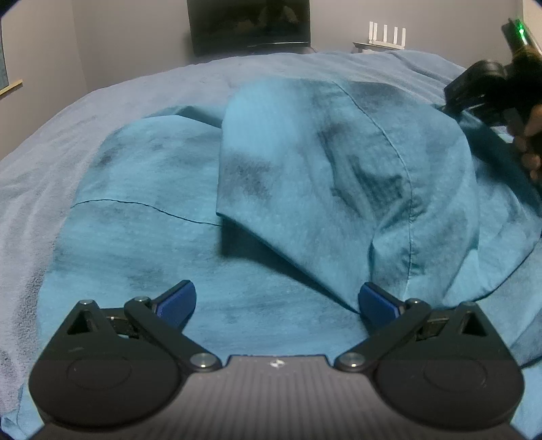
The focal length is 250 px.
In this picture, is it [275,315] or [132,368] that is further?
[275,315]

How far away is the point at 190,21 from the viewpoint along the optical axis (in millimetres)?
1174

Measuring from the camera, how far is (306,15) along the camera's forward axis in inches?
46.90

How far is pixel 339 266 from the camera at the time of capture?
15.0cm

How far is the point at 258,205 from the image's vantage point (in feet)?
0.491

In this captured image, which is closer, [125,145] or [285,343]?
[285,343]

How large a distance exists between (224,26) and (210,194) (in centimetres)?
166.1

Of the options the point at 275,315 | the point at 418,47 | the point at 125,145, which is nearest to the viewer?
the point at 275,315

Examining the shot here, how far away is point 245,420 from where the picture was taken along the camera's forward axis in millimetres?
42

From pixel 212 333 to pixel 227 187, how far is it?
3.43 inches

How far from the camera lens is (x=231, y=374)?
5.7cm

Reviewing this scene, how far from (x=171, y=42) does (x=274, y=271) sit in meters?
2.002

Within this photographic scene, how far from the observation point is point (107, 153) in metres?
0.203

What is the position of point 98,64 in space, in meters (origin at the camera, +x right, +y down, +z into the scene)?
(-1.427, -1.349, 1.388)

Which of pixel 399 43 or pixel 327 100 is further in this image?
pixel 399 43

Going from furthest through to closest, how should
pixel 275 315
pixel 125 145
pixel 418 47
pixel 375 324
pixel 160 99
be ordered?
1. pixel 418 47
2. pixel 160 99
3. pixel 125 145
4. pixel 275 315
5. pixel 375 324

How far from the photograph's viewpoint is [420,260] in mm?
141

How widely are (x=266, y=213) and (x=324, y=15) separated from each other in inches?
74.31

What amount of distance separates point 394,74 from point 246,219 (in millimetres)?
635

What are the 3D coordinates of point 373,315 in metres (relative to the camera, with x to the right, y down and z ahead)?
(0.053, 0.046, 0.114)

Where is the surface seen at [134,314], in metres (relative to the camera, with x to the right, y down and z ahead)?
(-0.053, 0.034, 0.083)

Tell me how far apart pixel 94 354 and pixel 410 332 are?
0.102m

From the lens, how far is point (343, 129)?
16.2 cm
